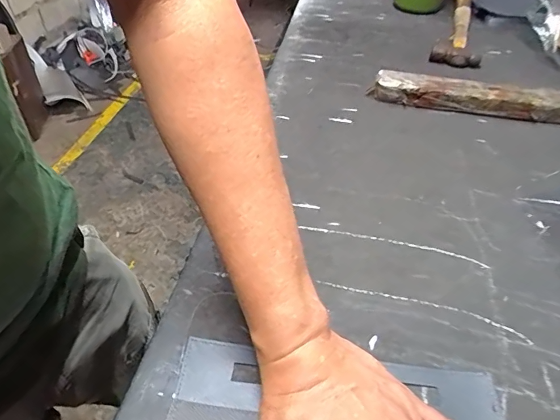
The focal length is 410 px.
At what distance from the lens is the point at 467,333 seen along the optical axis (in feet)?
1.09

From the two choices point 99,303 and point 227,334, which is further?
point 99,303

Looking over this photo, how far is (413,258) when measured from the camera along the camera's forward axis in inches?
15.17

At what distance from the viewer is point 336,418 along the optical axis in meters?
0.24

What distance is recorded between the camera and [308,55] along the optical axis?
2.260 ft

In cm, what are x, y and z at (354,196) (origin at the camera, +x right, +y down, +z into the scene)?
(7.9, -1.4, 44.3)

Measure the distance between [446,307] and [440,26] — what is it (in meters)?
0.64

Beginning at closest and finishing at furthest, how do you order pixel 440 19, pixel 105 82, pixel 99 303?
pixel 99 303
pixel 440 19
pixel 105 82

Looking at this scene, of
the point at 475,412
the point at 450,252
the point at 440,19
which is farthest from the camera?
the point at 440,19

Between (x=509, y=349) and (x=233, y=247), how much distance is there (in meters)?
0.23

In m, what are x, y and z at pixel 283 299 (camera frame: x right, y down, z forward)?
(0.002, 0.055, 0.255)

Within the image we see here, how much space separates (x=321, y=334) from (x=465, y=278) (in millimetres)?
171

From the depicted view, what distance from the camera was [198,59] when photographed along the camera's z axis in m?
0.23

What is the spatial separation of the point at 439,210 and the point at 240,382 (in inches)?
10.64

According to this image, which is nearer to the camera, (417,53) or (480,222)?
(480,222)

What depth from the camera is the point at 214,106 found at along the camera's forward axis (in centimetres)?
24.0

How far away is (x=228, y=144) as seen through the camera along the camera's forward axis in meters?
0.24

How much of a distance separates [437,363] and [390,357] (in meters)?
0.03

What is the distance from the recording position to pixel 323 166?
480mm

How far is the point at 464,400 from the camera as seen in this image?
0.29 metres

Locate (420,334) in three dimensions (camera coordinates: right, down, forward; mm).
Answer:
(108, 97, 327)

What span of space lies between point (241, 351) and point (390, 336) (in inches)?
4.60

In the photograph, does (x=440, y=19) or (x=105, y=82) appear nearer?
(x=440, y=19)
